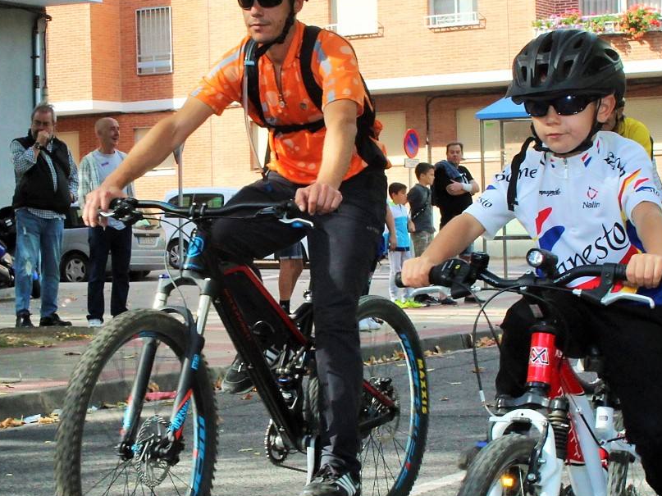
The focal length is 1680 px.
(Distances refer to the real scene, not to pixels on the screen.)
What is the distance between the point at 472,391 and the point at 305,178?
519cm

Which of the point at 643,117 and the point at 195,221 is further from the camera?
the point at 643,117

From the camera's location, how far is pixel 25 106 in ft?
87.3

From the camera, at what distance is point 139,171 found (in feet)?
18.0

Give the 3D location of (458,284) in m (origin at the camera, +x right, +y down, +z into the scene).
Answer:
(0.31, 0.09, 4.08)

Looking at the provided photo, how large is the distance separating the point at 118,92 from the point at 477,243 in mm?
15983

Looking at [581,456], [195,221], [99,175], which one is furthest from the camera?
[99,175]

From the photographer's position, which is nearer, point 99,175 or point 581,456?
point 581,456

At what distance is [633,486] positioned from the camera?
178 inches

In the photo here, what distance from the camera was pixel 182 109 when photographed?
5740 millimetres

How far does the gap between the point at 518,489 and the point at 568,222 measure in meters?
0.94

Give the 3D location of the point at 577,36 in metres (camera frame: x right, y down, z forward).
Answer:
(0.63, -0.54, 4.35)

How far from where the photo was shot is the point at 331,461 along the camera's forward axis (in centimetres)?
562

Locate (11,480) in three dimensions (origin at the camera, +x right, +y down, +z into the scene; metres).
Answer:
(-1.45, 1.06, 7.53)

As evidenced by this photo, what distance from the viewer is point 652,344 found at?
4.29m

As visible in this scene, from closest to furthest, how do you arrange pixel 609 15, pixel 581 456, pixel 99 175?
pixel 581 456, pixel 99 175, pixel 609 15

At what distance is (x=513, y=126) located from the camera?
39.0 meters

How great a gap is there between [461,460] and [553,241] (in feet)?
2.41

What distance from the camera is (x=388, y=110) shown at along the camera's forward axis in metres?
43.8

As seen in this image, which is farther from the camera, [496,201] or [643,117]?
[643,117]

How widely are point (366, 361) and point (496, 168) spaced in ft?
117

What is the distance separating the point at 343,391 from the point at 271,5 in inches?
51.3

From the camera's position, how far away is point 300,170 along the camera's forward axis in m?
5.88
